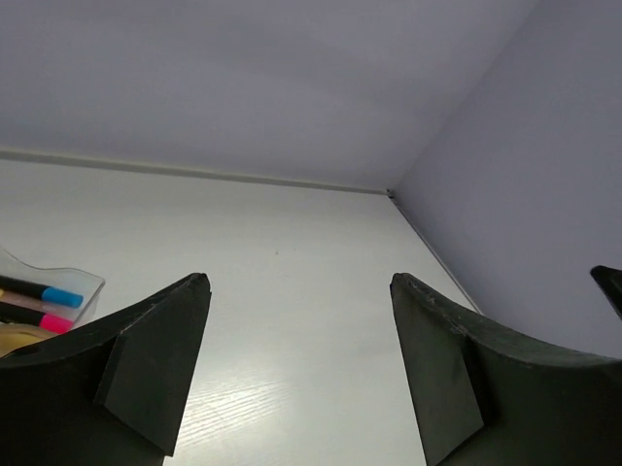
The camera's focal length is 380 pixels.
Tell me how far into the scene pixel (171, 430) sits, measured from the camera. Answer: 11.2 centimeters.
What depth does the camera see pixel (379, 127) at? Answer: 90.6 centimeters.
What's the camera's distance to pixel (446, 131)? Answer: 100.1 centimeters.
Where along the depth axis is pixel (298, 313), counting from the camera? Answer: 60.1 centimeters.
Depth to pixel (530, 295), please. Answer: 83.6 centimeters.
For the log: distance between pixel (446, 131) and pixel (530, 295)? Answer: 46.0 centimeters.
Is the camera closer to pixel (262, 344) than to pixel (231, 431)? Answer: No.
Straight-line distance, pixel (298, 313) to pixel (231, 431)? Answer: 21.2 centimeters.
